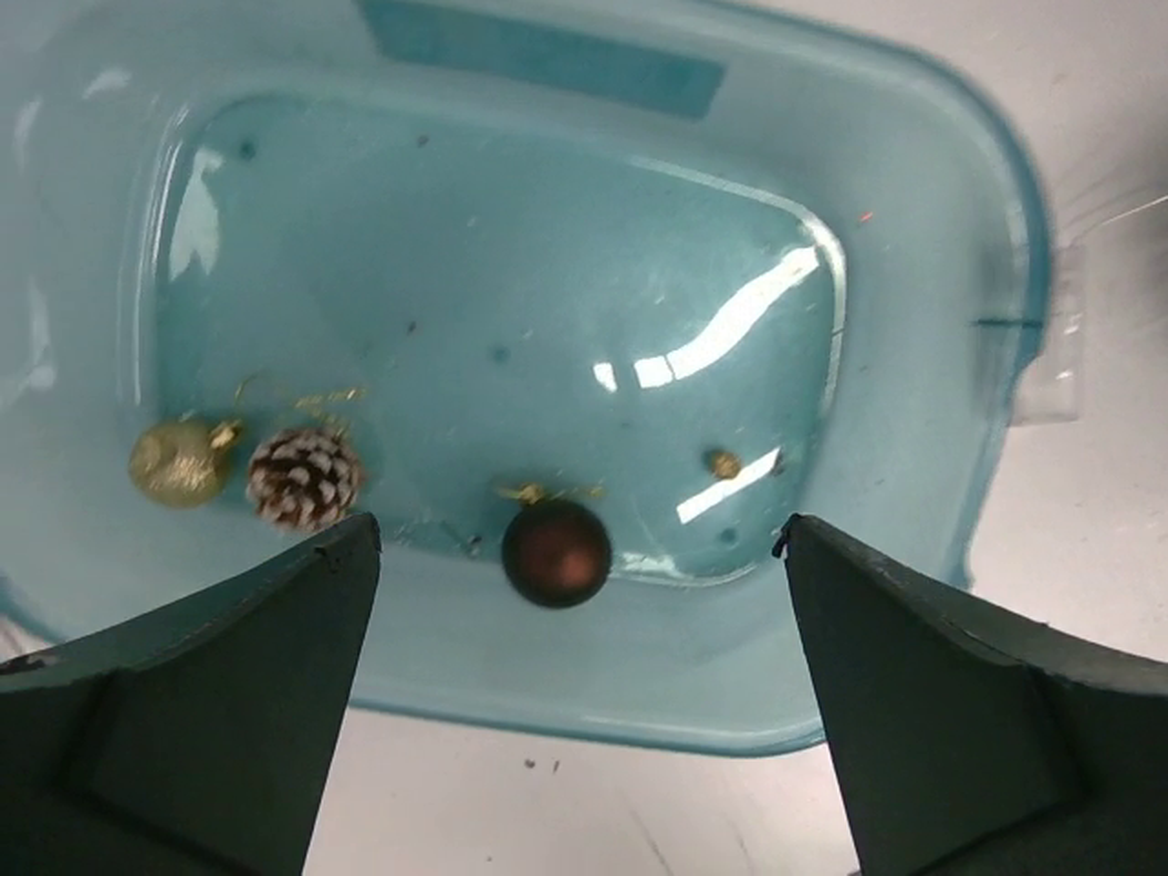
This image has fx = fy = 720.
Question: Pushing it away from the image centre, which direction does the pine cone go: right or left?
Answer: left

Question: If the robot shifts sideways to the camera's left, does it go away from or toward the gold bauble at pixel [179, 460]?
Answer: toward

